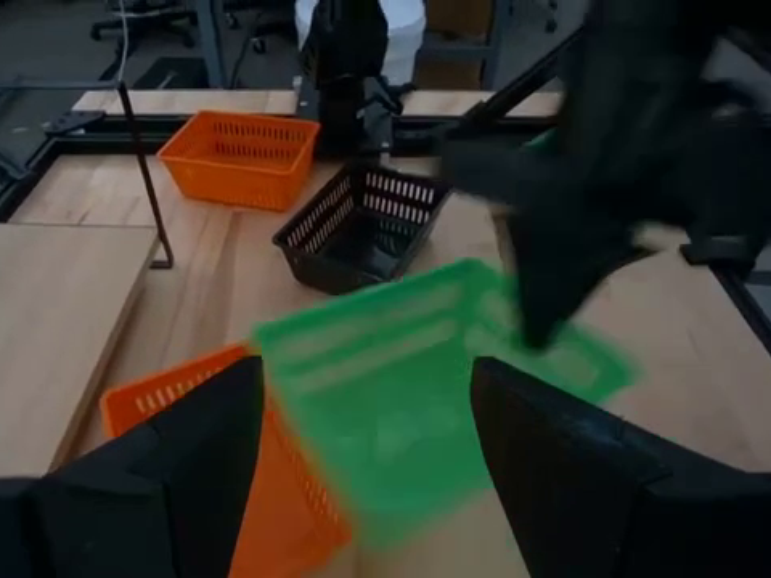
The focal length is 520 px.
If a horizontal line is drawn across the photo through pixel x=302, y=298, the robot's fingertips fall below it.
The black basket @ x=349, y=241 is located 0.436 meters from the end effector's fingertips.
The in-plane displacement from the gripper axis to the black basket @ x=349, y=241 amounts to 0.009 meters to the right and 0.078 meters down.
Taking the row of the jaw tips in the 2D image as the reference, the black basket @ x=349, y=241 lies above it.
